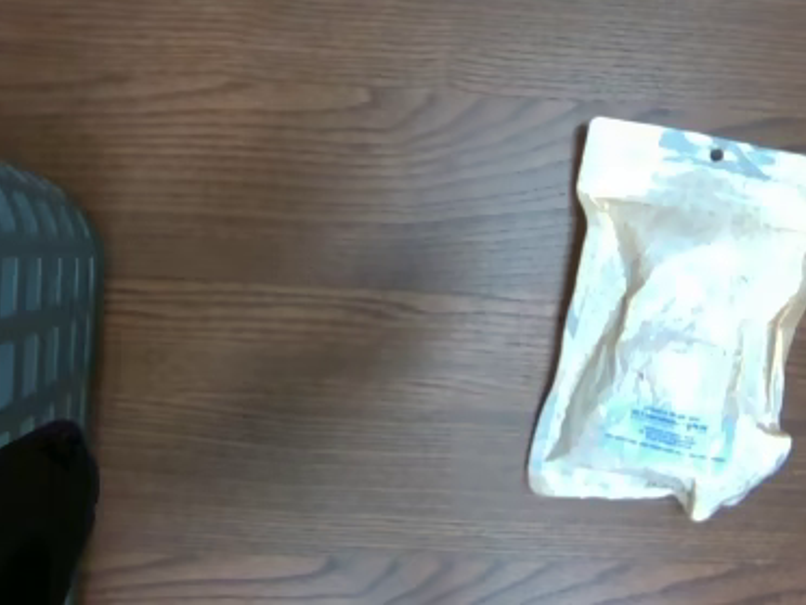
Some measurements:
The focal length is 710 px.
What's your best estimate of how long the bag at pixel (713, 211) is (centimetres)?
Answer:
21.6 cm end to end.
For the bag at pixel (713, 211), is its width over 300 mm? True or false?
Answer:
false
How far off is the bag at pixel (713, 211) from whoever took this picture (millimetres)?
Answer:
422 mm.
